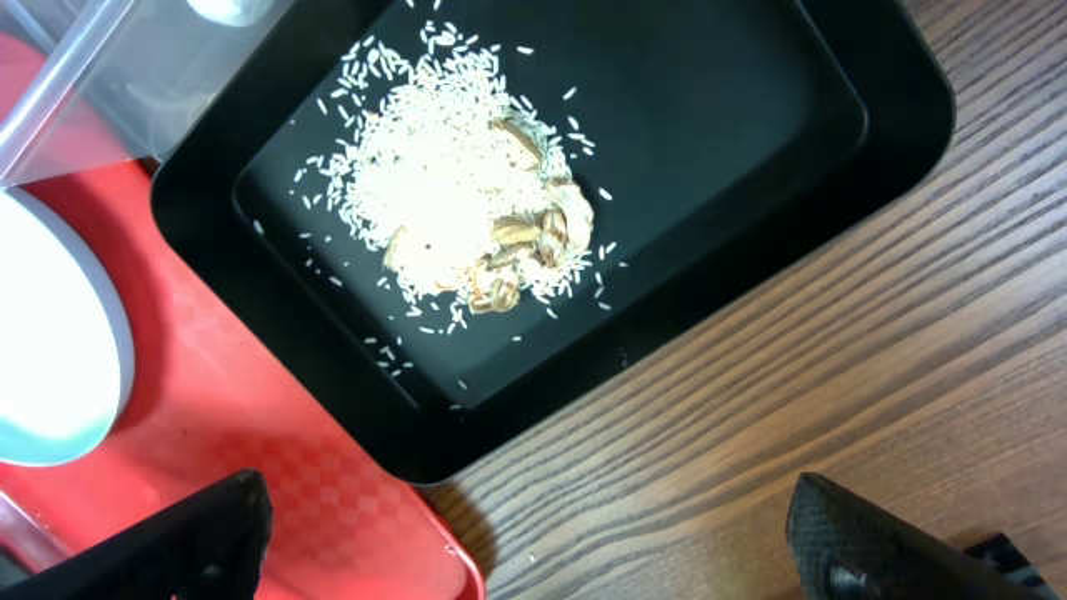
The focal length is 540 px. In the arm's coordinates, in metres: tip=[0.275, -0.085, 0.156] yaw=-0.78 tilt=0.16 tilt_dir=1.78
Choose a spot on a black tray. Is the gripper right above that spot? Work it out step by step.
Black tray: at (761, 107)
Where the gripper would land: (579, 258)
Gap right in the image ≈ 0.070 m
Gap up in the image ≈ 0.067 m
Image right, in the arm's axes = (cos(yaw), sin(yaw)) = (cos(-0.78), sin(-0.78)) = (0.711, -0.703)
Image up, in the arm's axes = (-sin(yaw), cos(yaw)) = (0.703, 0.711)
Move = gap right * image right + gap up * image up = 0.070 * (0.711, -0.703) + 0.067 * (0.703, 0.711) = (0.097, -0.002) m
New position = tip + move = (0.275, -0.085) + (0.097, -0.002) = (0.372, -0.087) m
Length of the move = sqrt(0.097^2 + (-0.002)^2) = 0.097 m
Lined up (within 0.02 m)? 0.097 >= 0.02, so no
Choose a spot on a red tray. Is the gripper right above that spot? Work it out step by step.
Red tray: at (220, 415)
Where the gripper would land: (579, 258)
Gap right in the image ≈ -0.207 m
Gap up in the image ≈ -0.108 m
Image right, in the arm's axes = (cos(yaw), sin(yaw)) = (cos(-0.78), sin(-0.78)) = (0.711, -0.703)
Image up, in the arm's axes = (-sin(yaw), cos(yaw)) = (0.703, 0.711)
Move = gap right * image right + gap up * image up = -0.207 * (0.711, -0.703) + (-0.108) * (0.703, 0.711) = (-0.223, 0.069) m
New position = tip + move = (0.275, -0.085) + (-0.223, 0.069) = (0.052, -0.016) m
Length of the move = sqrt((-0.223)^2 + 0.069^2) = 0.233 m
Lined up (within 0.02 m)? 0.233 >= 0.02, so no
